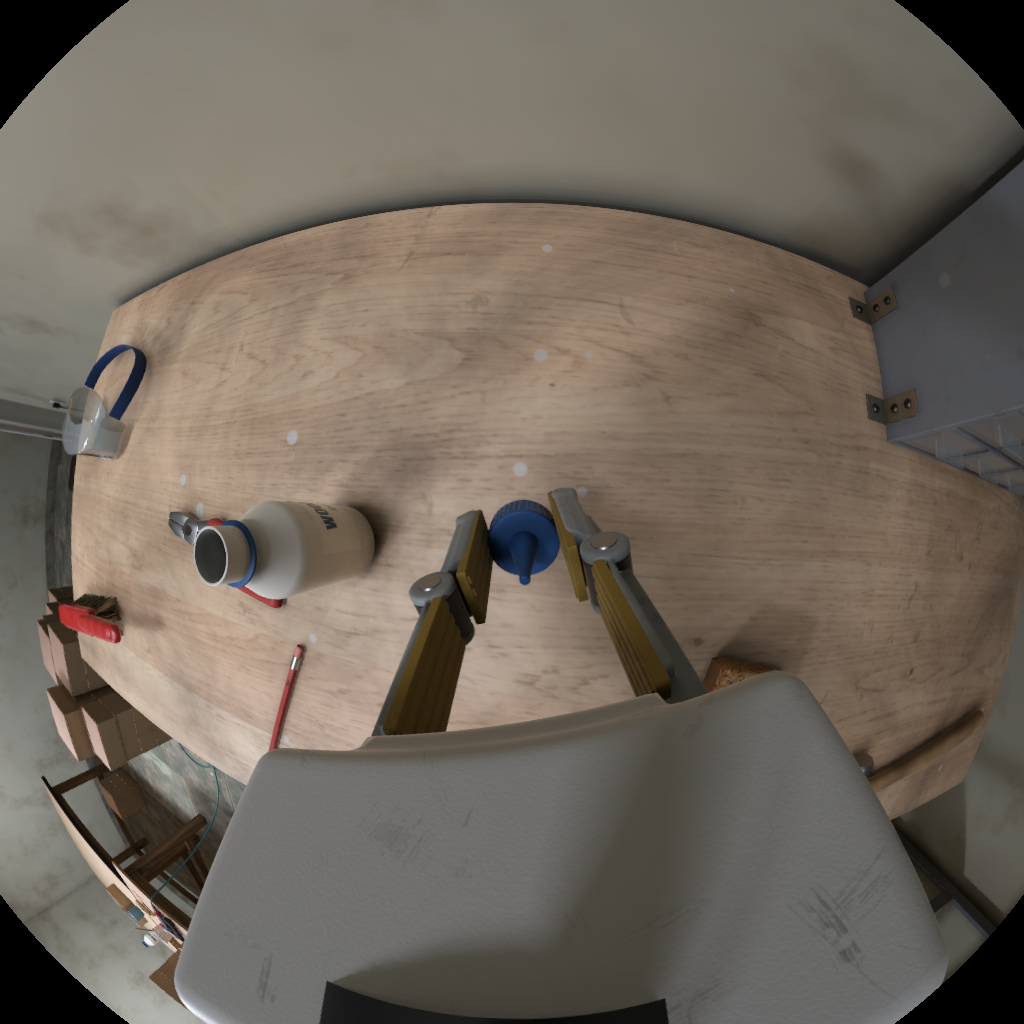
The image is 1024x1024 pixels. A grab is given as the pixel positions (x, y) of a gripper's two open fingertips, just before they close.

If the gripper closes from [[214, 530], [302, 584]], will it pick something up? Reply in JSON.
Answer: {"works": true}

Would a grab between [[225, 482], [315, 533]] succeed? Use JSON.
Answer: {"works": false, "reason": "slips"}

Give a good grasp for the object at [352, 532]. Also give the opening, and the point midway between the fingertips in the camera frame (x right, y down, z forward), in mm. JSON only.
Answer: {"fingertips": [[240, 612], [254, 486]], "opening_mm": 70, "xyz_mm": [-141, 21, 170]}

